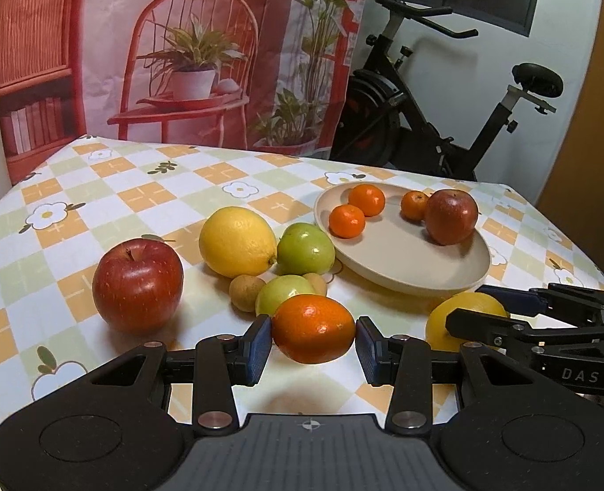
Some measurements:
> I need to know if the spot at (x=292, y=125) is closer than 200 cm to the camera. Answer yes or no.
Yes
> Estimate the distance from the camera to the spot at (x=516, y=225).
44.9 cm
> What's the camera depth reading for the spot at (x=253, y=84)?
94.7 cm
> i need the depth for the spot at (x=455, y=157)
115.4 cm
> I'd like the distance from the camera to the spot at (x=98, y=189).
34.8 cm
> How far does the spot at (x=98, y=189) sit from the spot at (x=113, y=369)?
35.0 cm
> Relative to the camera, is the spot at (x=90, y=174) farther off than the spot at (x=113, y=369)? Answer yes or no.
Yes
